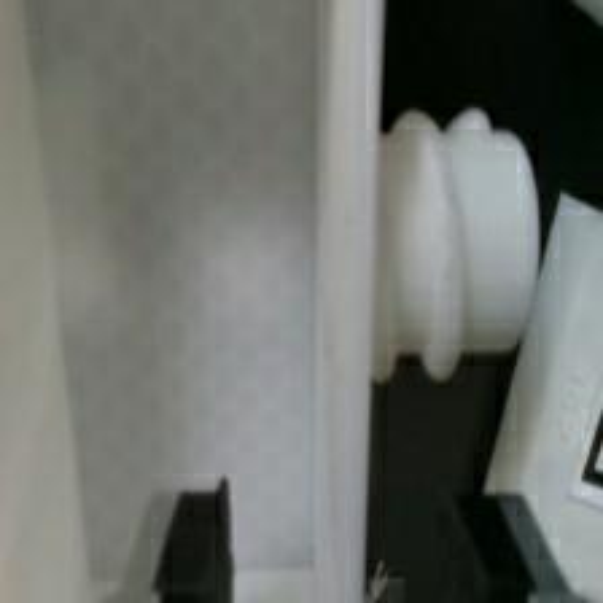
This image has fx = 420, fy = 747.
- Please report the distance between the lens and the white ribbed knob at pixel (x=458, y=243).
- 5.8cm.
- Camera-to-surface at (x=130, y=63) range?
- 8.8cm.
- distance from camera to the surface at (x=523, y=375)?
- 10.5cm.
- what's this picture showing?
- A blurry close-up of a white-walled compartment with a ribbed white round part on the right, a white piece with a black-and-white tag, and dark gripper fingers at the bottom.
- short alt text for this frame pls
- Wrist camera view beside white panels
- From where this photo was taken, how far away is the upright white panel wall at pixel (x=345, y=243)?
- 5.3cm.
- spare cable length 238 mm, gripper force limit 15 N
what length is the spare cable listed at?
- 238 mm
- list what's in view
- white panels, ribbed white round part, black-and-white tag, dark gripper fingers
